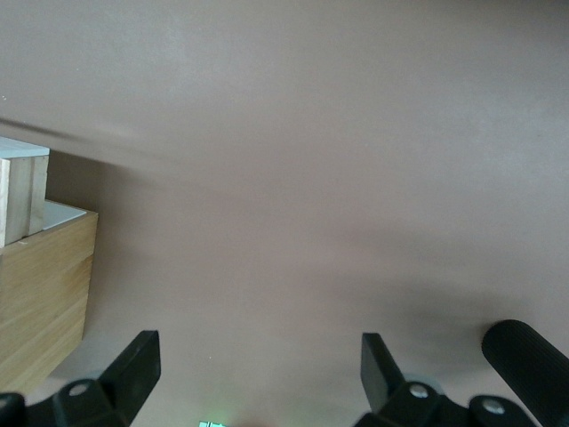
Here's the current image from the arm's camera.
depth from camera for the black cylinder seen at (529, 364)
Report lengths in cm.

about 49.9 cm

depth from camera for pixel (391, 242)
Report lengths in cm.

about 57.0 cm

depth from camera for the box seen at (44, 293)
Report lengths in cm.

about 47.9 cm

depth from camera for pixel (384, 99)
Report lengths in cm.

about 51.5 cm

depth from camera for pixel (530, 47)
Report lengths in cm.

about 49.5 cm

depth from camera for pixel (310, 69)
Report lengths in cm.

about 50.7 cm

